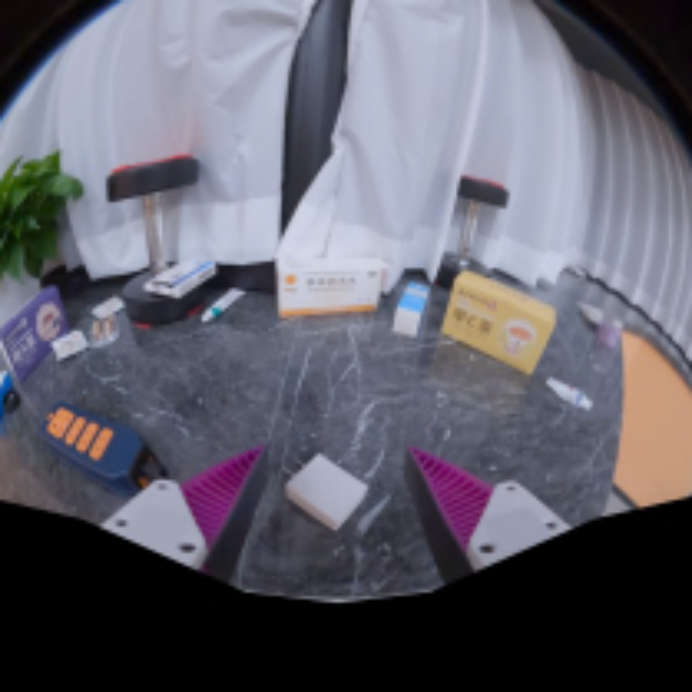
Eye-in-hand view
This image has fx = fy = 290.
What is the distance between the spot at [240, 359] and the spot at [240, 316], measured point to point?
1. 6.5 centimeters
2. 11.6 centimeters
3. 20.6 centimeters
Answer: 2.
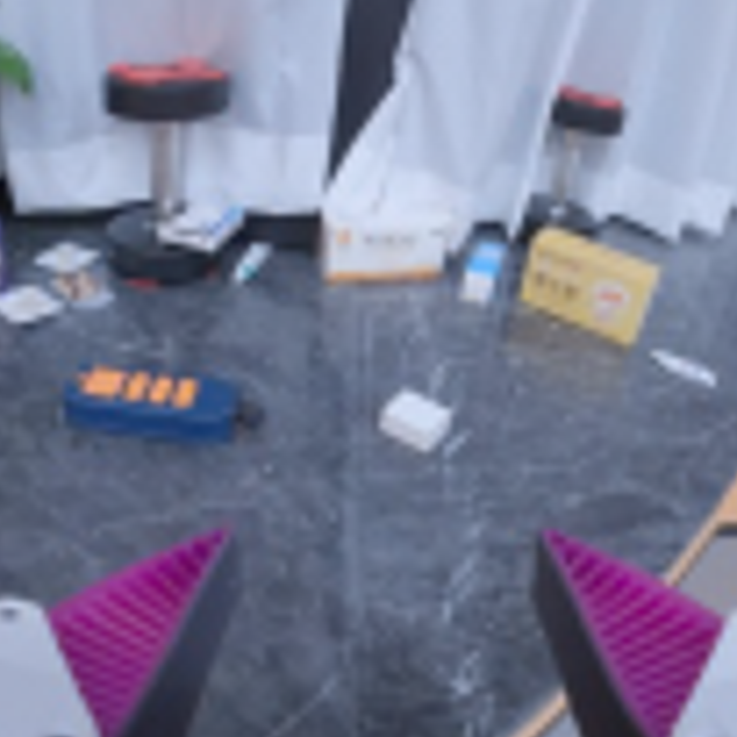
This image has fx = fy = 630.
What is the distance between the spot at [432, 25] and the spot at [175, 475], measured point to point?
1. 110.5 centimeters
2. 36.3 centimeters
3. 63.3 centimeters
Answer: 3.
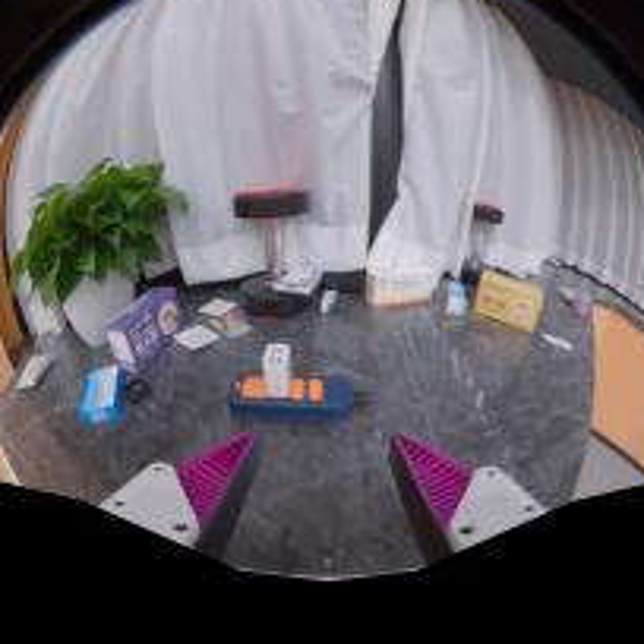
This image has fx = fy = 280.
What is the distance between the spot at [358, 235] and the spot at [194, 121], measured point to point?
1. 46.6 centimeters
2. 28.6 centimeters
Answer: 1.
